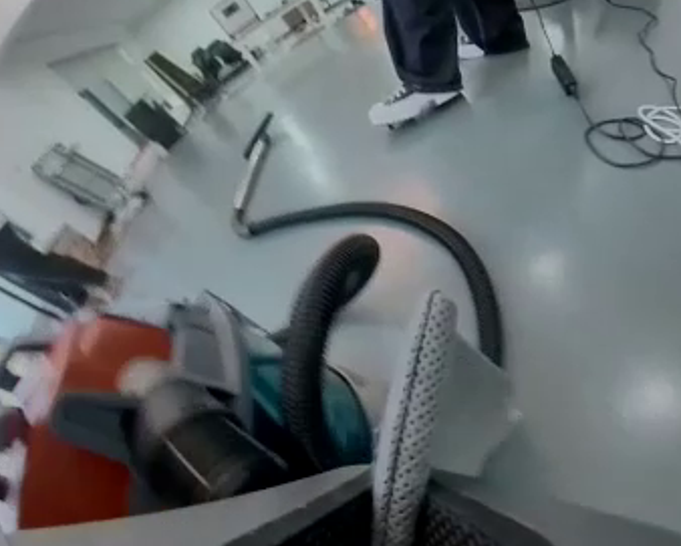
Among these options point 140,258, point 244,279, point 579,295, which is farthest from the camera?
point 140,258

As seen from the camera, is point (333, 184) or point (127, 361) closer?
point (127, 361)

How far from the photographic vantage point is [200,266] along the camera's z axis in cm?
112.1

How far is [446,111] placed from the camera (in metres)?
0.85

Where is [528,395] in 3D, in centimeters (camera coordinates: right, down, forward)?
(26.4, 17.0, 35.8)

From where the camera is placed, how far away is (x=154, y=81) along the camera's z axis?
528.2 cm

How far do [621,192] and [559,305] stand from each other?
0.919ft

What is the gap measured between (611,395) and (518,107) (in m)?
0.75

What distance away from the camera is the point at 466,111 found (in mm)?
800

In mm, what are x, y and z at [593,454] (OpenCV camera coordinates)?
(320, 228, 268)

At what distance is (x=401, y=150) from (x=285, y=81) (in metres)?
1.82

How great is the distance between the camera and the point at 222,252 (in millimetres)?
1073

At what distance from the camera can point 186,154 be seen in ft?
8.67

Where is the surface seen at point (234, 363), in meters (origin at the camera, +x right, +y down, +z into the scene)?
(-0.084, 0.068, 0.231)

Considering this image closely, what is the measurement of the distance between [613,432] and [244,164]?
1641 mm

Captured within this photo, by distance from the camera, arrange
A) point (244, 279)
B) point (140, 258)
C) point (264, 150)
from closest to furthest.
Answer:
1. point (244, 279)
2. point (264, 150)
3. point (140, 258)

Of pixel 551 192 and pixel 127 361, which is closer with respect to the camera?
pixel 127 361

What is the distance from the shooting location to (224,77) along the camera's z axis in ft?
19.59

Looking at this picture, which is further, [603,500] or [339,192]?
[339,192]

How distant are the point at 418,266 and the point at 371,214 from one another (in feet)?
0.67

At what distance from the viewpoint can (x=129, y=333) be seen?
202 mm

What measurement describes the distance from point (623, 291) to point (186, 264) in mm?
1362

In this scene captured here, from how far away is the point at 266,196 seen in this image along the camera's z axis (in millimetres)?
1122
